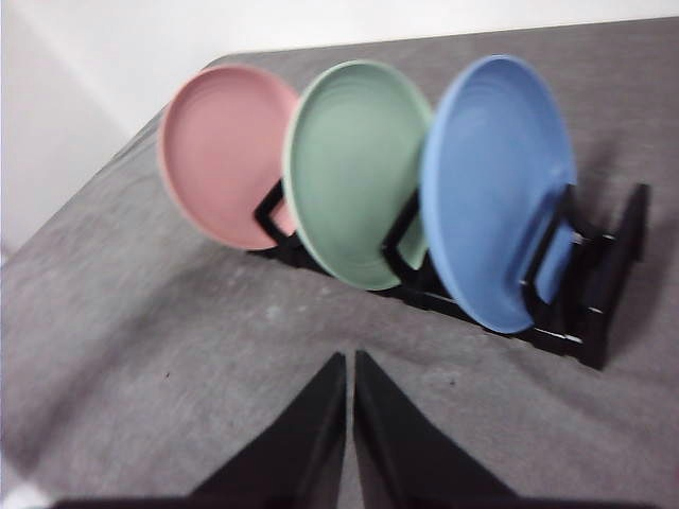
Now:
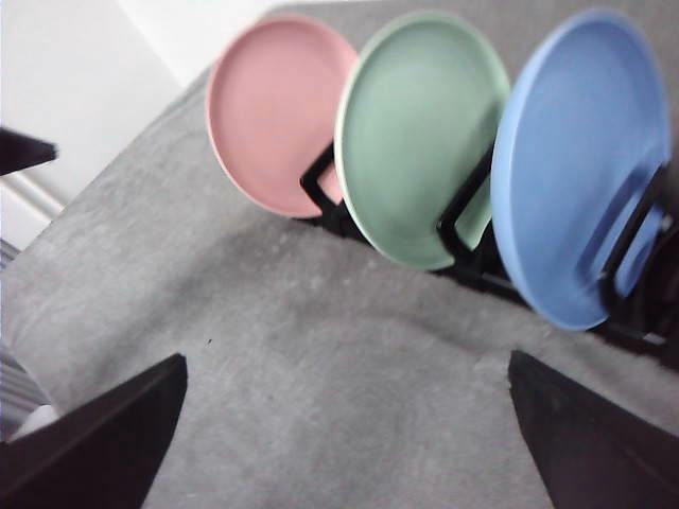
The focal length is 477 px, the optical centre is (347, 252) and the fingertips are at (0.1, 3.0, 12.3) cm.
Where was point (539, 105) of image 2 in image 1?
[459, 135]
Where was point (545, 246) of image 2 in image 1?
[475, 260]
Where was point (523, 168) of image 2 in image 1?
[450, 190]
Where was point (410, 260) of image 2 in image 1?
[359, 282]
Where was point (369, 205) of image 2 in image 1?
[320, 231]
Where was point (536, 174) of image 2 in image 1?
[461, 196]
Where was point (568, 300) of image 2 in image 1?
[498, 308]
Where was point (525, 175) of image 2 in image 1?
[453, 197]
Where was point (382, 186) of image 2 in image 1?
[330, 213]
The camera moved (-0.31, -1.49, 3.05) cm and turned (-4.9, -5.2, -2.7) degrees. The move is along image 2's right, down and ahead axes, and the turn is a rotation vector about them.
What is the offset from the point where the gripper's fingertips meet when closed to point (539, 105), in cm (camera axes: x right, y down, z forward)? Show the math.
In image 1: (459, 135)
Lens distortion: small
With the camera's turn undone = (459, 135) rotated by (4.9, 5.2, 2.7) degrees = (516, 94)
Parallax in x = 516 - 539 = -23 px
Pixels from centre = 516 - 347 = 169 px
Depth = (focal length × move right - pixels from centre × move ahead) / parallax = (477 × (-0.31) - 169 × 3.05) / (-23) = (-147.87 - 515.45) / (-23) = -663.32 / (-23) = 28.8 cm
Right of the camera = (x - centre x) × depth / focal length = (539 - 347) × 28.8 / 477 = 11.6 cm
Down from the camera = (y - centre y) × depth / focal length = (105 - 252) × 28.8 / 477 = -8.9 cm
Offset = (right, down, depth) - fingertips = (11.6, -8.9, 28.8) - (0.1, 3.0, 12.3) = (11.5, -11.9, 16.5) cm
Would the fingertips close on that exact spot? no
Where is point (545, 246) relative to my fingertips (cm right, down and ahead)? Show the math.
In image 1: (475, 260)
Lens distortion: small
With the camera's turn undone = (475, 260) rotated by (4.9, 5.2, 2.7) degrees = (523, 226)
Parallax in x = 523 - 545 = -22 px
Pixels from centre = 523 - 347 = 176 px
Depth = (focal length × move right - pixels from centre × move ahead) / parallax = (477 × (-0.31) - 176 × 3.05) / (-22) = (-147.87 - 536.8) / (-22) = -684.67 / (-22) = 31.1 cm
Right of the camera = (x - centre x) × depth / focal length = (545 - 347) × 31.1 / 477 = 12.9 cm
Down from the camera = (y - centre y) × depth / focal length = (246 - 252) × 31.1 / 477 = -0.4 cm
Offset = (right, down, depth) - fingertips = (12.9, -0.4, 31.1) - (0.1, 3.0, 12.3) = (12.8, -3.4, 18.8) cm
Would the fingertips close on that exact spot? no
